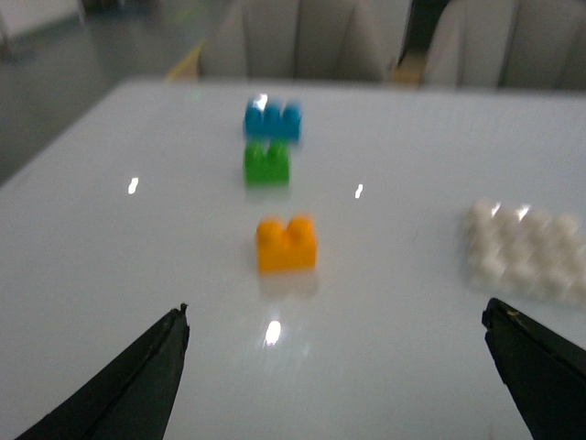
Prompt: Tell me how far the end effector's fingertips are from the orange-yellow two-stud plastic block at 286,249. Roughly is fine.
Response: 0.27 m

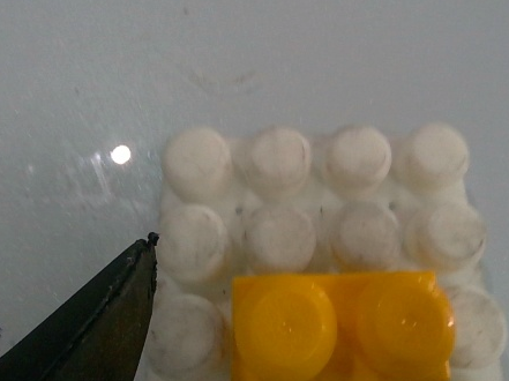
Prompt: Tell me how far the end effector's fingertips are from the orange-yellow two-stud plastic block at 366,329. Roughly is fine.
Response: 0.04 m

